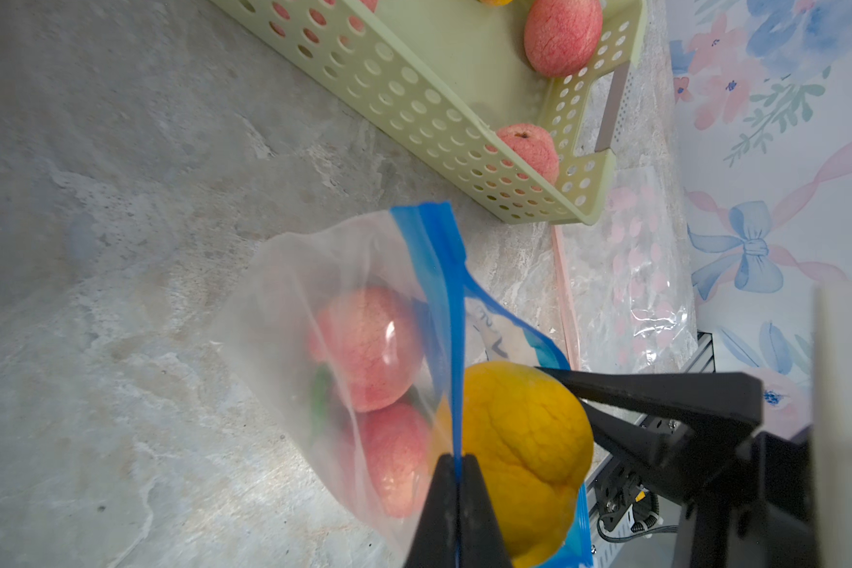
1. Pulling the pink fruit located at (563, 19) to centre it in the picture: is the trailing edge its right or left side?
Right
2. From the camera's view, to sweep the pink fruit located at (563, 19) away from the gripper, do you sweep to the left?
No
